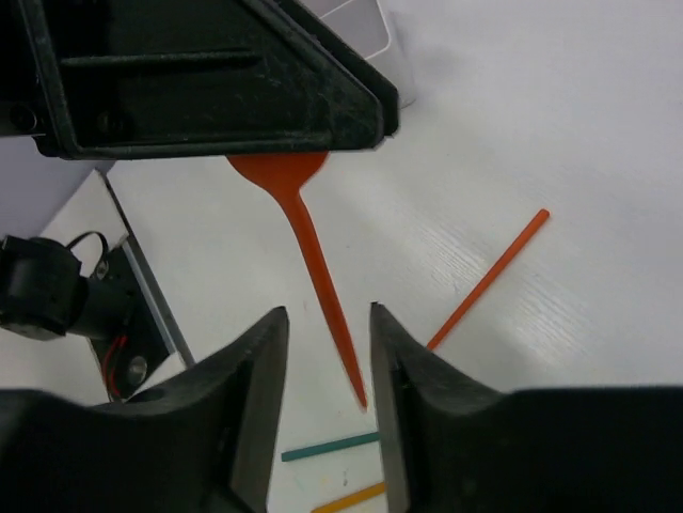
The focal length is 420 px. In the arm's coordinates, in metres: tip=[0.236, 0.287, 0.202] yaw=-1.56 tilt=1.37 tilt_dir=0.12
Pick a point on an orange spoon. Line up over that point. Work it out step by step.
Orange spoon: at (281, 175)
Going straight down, the gripper lands at: (458, 390)
Gap right in the picture ≈ 0.007 m, ignoring height (the point only appears left of the landing spot because of the viewpoint)
Gap up in the picture ≈ 0.030 m
Picture right, in the arm's axes = (cos(yaw), sin(yaw)) = (cos(-1.56), sin(-1.56)) = (0.011, -1.000)
Picture up, in the arm's axes = (-sin(yaw), cos(yaw)) = (1.000, 0.011)
Move = gap right · picture right + gap up · picture up = 0.007 · (0.011, -1.000) + 0.030 · (1.000, 0.011) = (0.030, -0.007) m
New position = tip + move = (0.236, 0.287) + (0.030, -0.007) = (0.266, 0.280) m
Length of the move = √(0.030² + (-0.007)²) = 0.031 m
Lined up to begin with (within 0.02 m)? 0.031 ≥ 0.02, so no
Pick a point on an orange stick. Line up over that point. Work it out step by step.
Orange stick: at (544, 214)
Going straight down, the gripper lands at: (458, 390)
Gap right in the picture ≈ 0.079 m
Gap up in the picture ≈ 0.111 m
Picture right, in the arm's axes = (cos(yaw), sin(yaw)) = (cos(-1.56), sin(-1.56)) = (0.011, -1.000)
Picture up, in the arm's axes = (-sin(yaw), cos(yaw)) = (1.000, 0.011)
Move = gap right · picture right + gap up · picture up = 0.079 · (0.011, -1.000) + 0.111 · (1.000, 0.011) = (0.112, -0.078) m
New position = tip + move = (0.236, 0.287) + (0.112, -0.078) = (0.348, 0.209) m
Length of the move = √(0.112² + (-0.078)²) = 0.136 m
Lined up to begin with (within 0.02 m)? 0.136 ≥ 0.02, so no
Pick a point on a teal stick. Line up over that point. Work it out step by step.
Teal stick: at (349, 442)
Going straight down, the gripper lands at: (458, 390)
Gap right in the picture ≈ -0.086 m
Gap up in the picture ≈ -0.030 m
Picture right, in the arm's axes = (cos(yaw), sin(yaw)) = (cos(-1.56), sin(-1.56)) = (0.011, -1.000)
Picture up, in the arm's axes = (-sin(yaw), cos(yaw)) = (1.000, 0.011)
Move = gap right · picture right + gap up · picture up = -0.086 · (0.011, -1.000) + (-0.030) · (1.000, 0.011) = (-0.031, 0.086) m
New position = tip + move = (0.236, 0.287) + (-0.031, 0.086) = (0.205, 0.373) m
Length of the move = √((-0.031)² + 0.086²) = 0.091 m
Lined up to begin with (within 0.02 m)? 0.091 ≥ 0.02, so no
